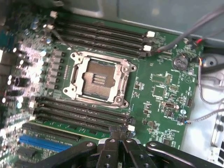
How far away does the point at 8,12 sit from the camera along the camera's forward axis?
0.680ft

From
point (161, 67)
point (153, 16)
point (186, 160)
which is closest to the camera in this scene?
point (186, 160)

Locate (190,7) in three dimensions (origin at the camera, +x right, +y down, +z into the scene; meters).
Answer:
(0.085, -0.084, 0.146)

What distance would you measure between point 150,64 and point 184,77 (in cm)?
5.5

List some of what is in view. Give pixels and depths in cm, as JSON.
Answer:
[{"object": "ram", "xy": [84, 124], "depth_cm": 21.3}, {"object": "white clip", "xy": [131, 128], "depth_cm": 19.3}, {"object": "processor socket", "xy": [100, 80], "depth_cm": 21.1}]

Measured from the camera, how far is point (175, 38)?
0.682 ft

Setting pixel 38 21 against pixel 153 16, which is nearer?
pixel 153 16

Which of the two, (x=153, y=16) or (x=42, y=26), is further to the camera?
(x=42, y=26)

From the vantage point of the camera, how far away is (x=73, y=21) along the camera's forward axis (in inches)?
8.41

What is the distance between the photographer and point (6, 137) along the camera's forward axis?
0.724 feet

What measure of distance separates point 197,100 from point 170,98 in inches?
1.93

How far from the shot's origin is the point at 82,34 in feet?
0.695

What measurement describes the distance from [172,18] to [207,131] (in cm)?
18.5

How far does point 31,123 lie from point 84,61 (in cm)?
13.0

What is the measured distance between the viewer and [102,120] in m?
0.209

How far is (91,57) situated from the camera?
0.693 ft

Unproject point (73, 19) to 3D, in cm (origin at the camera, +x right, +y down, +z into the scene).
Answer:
(-5.9, -10.3, 21.4)

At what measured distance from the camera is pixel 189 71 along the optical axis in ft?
0.680
